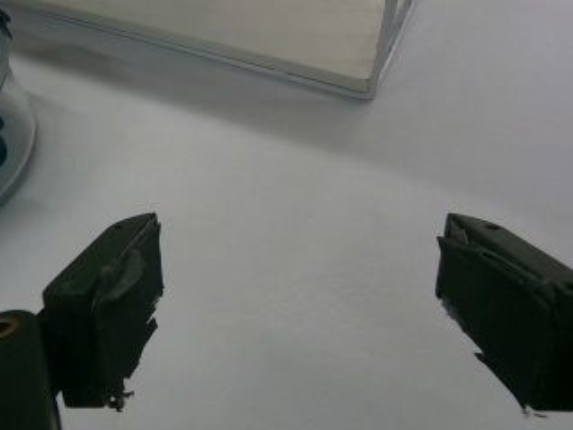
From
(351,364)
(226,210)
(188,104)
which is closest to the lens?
(351,364)

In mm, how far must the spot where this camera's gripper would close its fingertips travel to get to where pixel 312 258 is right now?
78

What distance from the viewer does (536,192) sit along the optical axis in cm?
20.1

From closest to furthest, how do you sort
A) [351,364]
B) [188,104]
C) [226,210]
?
[351,364]
[226,210]
[188,104]

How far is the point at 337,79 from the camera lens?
0.231m

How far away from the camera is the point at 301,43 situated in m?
0.241

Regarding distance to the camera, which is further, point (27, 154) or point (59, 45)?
point (59, 45)

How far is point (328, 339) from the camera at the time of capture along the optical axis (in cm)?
17.1

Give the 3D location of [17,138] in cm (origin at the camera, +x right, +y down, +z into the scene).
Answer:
(-16.5, -4.7, 22.8)

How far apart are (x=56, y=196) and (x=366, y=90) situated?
0.617 feet

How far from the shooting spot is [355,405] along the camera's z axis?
159mm

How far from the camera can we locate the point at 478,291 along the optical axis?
8.5 cm

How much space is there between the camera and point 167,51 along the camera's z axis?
26.4 cm

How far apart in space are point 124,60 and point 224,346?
208 mm

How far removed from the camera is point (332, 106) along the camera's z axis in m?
0.234

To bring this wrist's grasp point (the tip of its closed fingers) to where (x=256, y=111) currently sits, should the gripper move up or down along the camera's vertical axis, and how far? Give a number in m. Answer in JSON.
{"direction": "up", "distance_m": 0.071}

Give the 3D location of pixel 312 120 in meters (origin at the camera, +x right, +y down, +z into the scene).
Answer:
(0.015, -0.055, 0.229)

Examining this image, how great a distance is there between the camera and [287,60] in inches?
9.27

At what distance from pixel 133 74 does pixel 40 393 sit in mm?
249

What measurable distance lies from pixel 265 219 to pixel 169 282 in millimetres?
57

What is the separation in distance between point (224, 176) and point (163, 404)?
0.116 m

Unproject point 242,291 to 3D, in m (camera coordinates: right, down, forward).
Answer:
(-0.021, 0.036, 0.183)

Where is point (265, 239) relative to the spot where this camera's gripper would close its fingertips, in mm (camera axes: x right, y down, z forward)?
(-13, 4, 83)

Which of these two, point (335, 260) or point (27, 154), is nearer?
point (335, 260)

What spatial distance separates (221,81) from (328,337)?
0.560ft

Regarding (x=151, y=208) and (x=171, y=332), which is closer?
(x=171, y=332)

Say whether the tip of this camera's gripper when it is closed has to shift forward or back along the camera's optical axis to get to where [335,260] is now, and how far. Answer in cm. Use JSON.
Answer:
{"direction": "forward", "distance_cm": 7.6}
